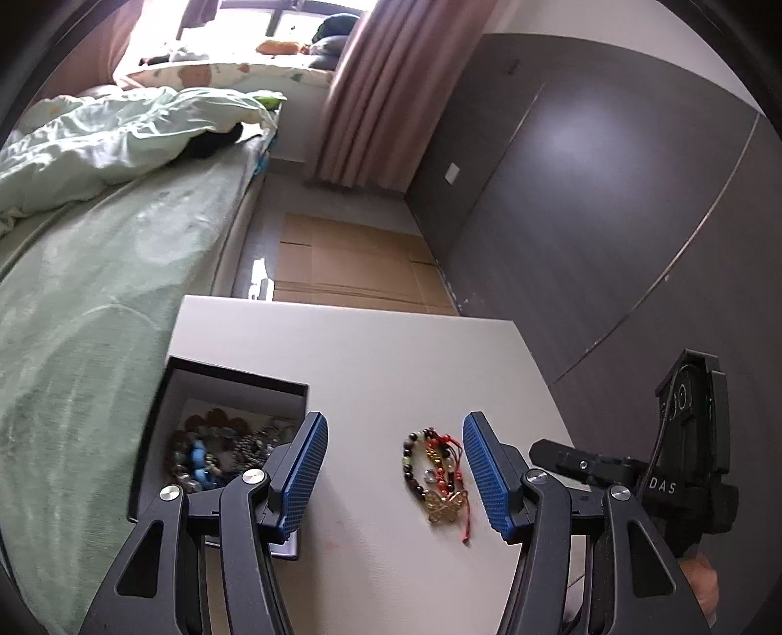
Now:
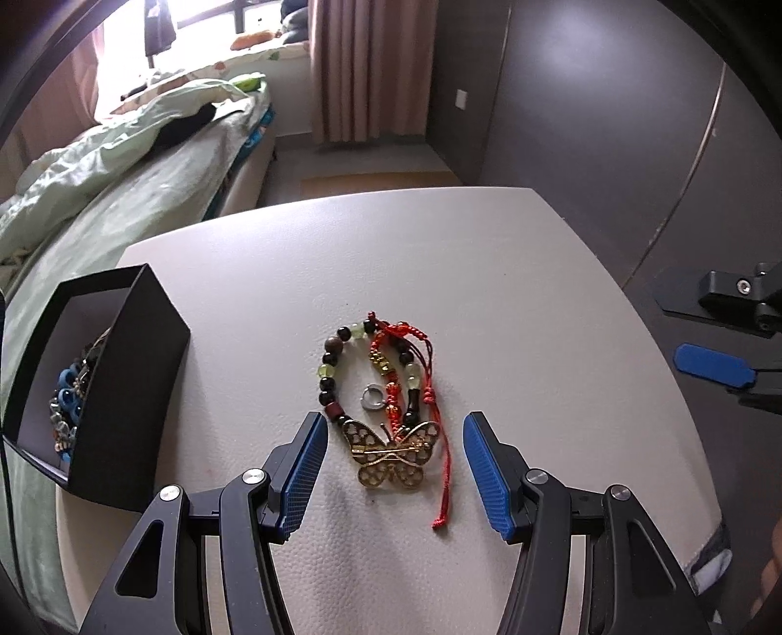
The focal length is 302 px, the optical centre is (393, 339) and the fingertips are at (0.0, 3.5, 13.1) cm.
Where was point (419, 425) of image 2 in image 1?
[457, 491]
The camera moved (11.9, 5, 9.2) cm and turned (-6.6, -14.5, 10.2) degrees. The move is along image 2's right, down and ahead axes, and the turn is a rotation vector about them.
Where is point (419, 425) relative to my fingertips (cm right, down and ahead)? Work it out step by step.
Match in image 1: (457, 491)
Lens distortion: too large to triangulate
Depth by eye ≈ 12.5 cm
Right of the camera = (x - centre x) · depth / focal length = (419 - 393) · 12.5 / 302 = 1.1 cm
Down from the camera = (y - centre y) · depth / focal length = (425 - 339) · 12.5 / 302 = 3.6 cm
Offset = (right, down, depth) - fingertips = (1.1, 3.6, 12.5) - (0.0, 3.5, 13.1) = (1.1, 0.1, -0.6) cm
If I closed now, would that point be between the fingertips? yes
